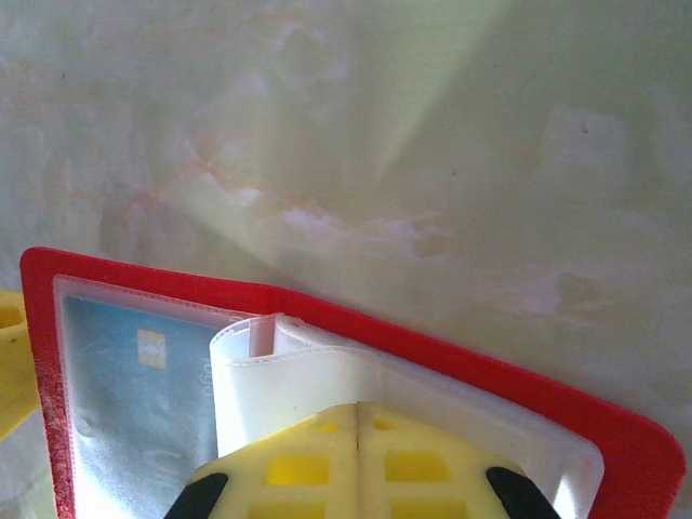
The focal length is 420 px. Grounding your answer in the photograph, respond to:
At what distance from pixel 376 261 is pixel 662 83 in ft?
0.19

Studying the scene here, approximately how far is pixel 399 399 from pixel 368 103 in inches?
2.48

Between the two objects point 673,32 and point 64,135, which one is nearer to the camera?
point 673,32

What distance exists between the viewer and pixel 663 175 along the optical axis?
0.217 feet

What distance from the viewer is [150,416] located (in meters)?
0.12

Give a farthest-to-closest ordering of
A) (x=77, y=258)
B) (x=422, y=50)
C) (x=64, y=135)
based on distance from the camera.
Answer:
(x=64, y=135), (x=77, y=258), (x=422, y=50)

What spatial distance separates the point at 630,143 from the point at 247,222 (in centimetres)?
8.6

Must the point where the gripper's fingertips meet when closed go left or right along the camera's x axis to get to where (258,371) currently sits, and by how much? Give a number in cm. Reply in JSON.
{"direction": "left", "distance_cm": 2.4}

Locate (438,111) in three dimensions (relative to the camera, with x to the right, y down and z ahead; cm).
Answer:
(1.7, -2.9, 8.2)

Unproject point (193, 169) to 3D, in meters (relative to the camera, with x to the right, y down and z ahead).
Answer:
(-0.044, -0.026, 0.119)

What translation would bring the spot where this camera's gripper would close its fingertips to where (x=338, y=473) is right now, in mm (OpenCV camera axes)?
(-3, -4, -29)

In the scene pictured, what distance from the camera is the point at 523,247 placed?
7.8 cm

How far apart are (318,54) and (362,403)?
0.08 metres

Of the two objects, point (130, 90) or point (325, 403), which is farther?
point (130, 90)

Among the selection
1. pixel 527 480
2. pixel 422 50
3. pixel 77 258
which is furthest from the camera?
pixel 77 258

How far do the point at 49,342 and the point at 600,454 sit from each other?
0.14 metres

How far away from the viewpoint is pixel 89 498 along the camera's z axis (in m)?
0.14

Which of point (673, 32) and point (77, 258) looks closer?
point (673, 32)

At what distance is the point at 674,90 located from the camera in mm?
64

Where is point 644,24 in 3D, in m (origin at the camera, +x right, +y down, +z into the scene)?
(0.045, -0.036, 0.064)

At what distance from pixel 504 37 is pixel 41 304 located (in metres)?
0.13

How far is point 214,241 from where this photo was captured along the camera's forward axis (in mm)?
119

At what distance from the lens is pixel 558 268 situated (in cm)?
7.6

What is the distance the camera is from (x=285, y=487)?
6.0cm

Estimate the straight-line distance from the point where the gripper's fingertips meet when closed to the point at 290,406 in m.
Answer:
0.02

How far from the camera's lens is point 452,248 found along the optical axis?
8.5cm

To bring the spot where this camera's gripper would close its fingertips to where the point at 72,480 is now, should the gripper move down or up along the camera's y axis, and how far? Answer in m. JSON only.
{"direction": "down", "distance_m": 0.037}
